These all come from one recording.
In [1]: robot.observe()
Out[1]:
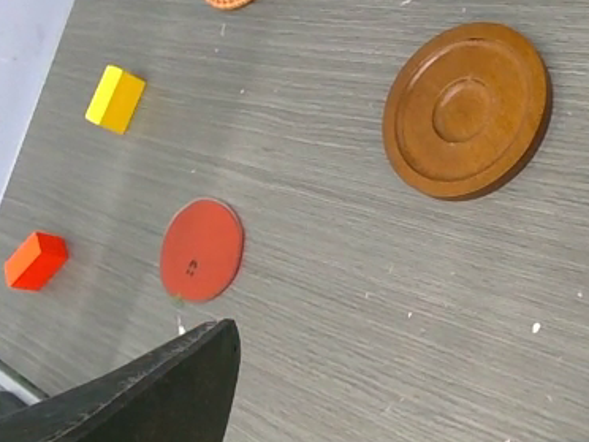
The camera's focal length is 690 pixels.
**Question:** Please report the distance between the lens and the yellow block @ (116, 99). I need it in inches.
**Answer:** 24.7 inches.

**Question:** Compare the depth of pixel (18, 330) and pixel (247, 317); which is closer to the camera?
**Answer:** Pixel (247, 317).

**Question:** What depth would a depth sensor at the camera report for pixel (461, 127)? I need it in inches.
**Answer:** 15.8 inches.

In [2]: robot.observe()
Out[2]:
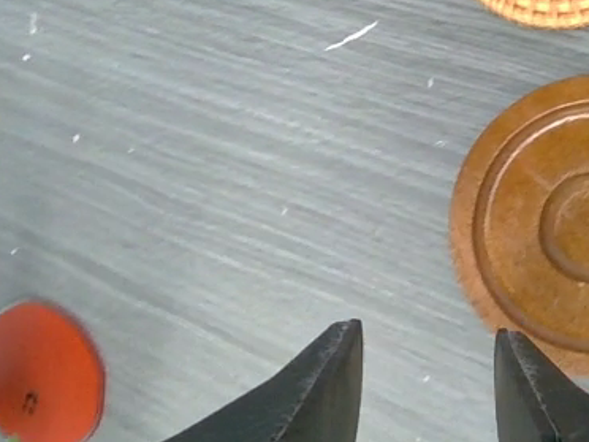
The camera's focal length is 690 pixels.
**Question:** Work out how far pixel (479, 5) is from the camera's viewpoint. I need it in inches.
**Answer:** 10.5 inches.

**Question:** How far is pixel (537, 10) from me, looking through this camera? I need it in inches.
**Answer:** 9.8 inches.

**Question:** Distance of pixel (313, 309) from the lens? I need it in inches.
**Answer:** 11.9 inches.

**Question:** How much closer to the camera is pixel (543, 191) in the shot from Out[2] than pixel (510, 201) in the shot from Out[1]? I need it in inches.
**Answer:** 5.1 inches.

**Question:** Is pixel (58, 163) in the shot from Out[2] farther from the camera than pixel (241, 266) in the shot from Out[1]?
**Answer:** Nope.

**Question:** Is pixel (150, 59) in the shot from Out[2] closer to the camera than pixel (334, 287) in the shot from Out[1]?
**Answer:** Yep.

